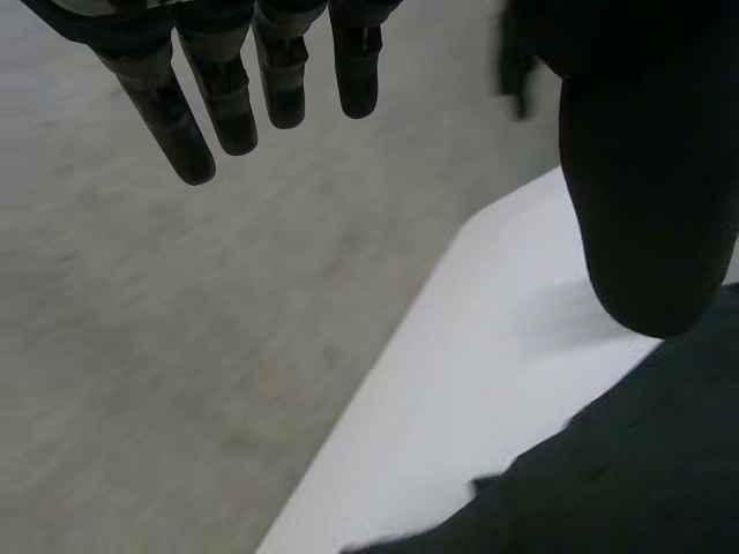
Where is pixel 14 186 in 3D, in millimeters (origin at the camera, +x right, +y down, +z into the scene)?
(-439, -117, 554)

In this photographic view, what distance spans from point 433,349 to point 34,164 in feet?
1.862

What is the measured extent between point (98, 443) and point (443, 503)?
41.0 cm

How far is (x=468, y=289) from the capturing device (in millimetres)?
667

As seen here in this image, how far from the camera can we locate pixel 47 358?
0.525m

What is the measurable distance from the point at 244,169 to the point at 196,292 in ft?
0.717

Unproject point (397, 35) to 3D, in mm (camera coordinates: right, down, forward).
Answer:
(60, -544, 997)

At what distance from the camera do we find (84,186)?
595 mm

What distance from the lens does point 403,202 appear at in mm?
878

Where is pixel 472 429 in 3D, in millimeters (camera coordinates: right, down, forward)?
(94, 138, 418)

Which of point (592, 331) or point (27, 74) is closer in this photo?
point (592, 331)

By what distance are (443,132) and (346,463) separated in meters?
0.727

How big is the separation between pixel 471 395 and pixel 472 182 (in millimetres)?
643

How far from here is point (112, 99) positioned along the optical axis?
642 millimetres

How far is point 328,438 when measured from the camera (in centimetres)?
66.9

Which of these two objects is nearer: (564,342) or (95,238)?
(564,342)

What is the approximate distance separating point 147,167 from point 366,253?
36.8 cm

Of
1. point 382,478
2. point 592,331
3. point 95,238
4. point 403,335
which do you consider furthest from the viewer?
point 403,335

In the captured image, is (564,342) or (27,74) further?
(27,74)

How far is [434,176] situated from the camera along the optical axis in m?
0.942

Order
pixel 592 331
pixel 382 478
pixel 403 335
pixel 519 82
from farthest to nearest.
pixel 403 335 > pixel 382 478 > pixel 592 331 > pixel 519 82

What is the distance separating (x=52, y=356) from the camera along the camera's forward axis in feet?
1.732

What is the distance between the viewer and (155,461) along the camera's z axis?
0.553 metres
